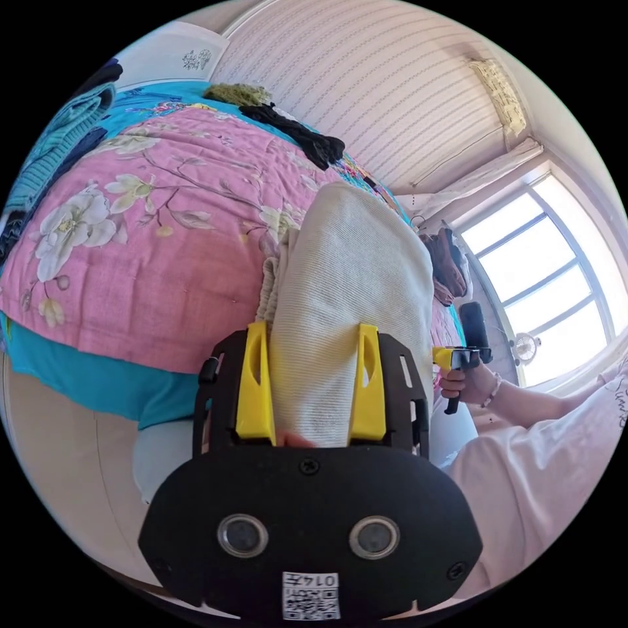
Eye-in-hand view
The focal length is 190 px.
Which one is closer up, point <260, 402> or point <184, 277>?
point <260, 402>

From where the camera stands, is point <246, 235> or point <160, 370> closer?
point <160, 370>

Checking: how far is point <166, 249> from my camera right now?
approx. 14.7 centimeters

